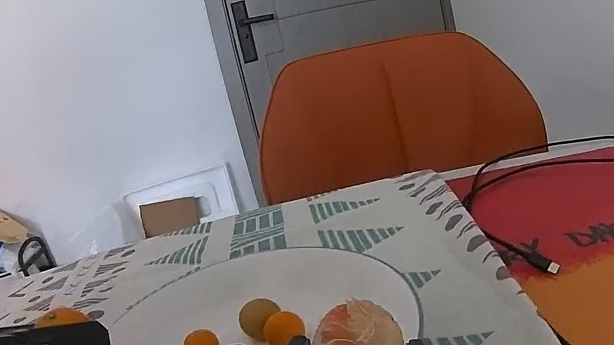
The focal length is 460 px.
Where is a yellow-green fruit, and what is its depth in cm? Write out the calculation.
Location: (257, 310)
Edges: (246, 334), (266, 299)
Size in the image = √((266 − 246)² + (334 − 299)²) = 40 px
Real size ≈ 2.5 cm
Distance = focal length × real size ÷ size in the image = 460 × 2.5 ÷ 40 = 28.8 cm
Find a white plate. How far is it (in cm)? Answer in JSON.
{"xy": [308, 283], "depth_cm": 29.6}
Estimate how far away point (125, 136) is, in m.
1.54
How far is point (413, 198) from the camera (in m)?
0.44
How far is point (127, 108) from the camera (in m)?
1.51
